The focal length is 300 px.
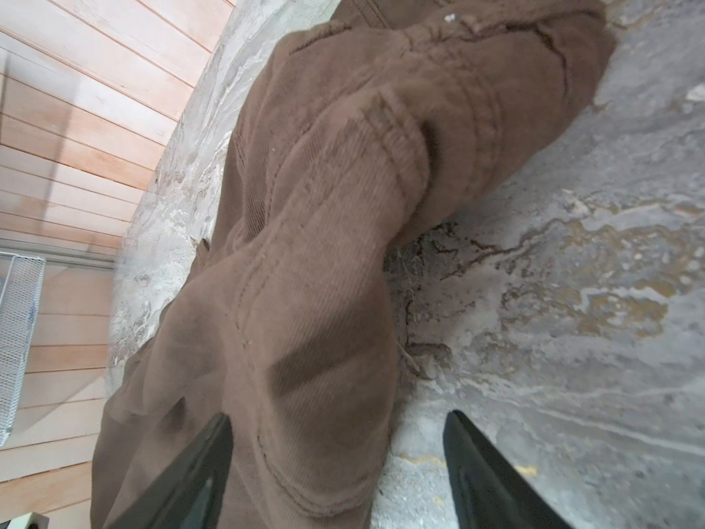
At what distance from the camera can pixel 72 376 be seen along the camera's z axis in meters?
0.651

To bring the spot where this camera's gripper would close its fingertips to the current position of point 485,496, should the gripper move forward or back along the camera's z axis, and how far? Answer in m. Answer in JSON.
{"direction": "back", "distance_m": 0.022}

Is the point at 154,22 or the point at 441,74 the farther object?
the point at 154,22

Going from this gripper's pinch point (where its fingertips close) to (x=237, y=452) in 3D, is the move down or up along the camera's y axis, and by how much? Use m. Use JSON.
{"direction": "down", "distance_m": 0.057}

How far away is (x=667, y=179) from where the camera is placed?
10.8 centimetres

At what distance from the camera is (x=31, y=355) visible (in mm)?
616

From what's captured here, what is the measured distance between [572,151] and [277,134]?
122mm

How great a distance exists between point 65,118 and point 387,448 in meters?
0.701

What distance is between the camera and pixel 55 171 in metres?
0.555

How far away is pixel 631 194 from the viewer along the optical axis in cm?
11.3

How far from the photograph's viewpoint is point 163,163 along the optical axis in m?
0.549

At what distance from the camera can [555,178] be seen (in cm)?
12.9

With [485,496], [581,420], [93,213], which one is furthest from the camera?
[93,213]

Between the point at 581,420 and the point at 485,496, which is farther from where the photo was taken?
the point at 581,420

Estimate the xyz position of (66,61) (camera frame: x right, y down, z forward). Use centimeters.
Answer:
(-44.1, -29.4, 42.6)

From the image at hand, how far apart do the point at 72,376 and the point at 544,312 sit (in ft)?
3.030

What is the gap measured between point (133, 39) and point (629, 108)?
1.981 ft

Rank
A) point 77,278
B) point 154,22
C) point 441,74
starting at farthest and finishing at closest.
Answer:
point 77,278 → point 154,22 → point 441,74

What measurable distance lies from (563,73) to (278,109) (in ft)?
0.344

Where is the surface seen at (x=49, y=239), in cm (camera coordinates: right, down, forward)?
(-74.5, -5.7, 68.2)

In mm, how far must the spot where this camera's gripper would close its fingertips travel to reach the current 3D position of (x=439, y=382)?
73

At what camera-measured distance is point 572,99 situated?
4.23 inches

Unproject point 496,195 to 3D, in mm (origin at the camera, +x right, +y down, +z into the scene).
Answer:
(67, -30, 143)

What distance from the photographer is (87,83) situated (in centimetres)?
45.7

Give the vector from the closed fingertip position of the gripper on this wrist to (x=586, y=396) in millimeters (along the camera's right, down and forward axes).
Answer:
(91, -4, 19)

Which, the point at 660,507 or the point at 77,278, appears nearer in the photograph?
the point at 660,507

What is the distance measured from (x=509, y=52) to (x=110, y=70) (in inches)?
24.10
